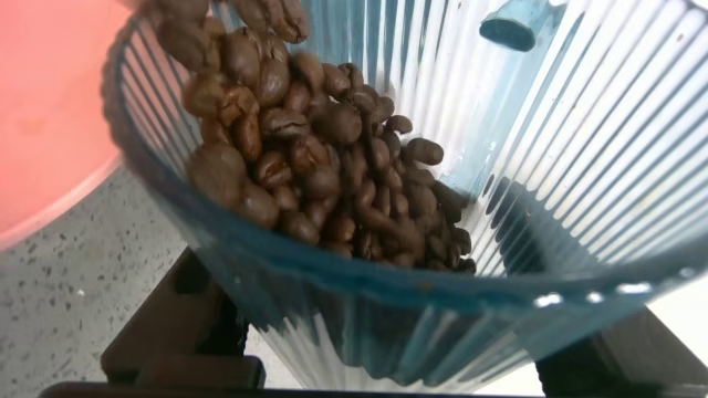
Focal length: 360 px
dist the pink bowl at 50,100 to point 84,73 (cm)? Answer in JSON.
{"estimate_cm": 1.0}
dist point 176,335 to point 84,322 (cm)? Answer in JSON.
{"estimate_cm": 12.4}
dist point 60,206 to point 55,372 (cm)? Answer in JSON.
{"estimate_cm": 12.6}
